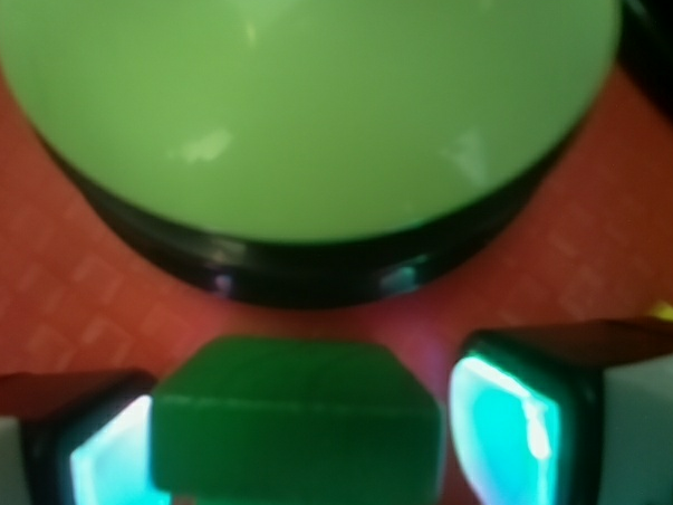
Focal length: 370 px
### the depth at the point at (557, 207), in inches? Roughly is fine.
I'd estimate 3 inches.

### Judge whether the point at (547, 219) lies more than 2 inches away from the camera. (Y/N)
Y

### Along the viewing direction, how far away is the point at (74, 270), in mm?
It's about 64 millimetres away.

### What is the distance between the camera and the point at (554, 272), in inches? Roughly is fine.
Looks like 3 inches.

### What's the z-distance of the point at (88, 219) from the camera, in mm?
Close to 65 millimetres.

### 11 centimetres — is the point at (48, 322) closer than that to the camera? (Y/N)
Y

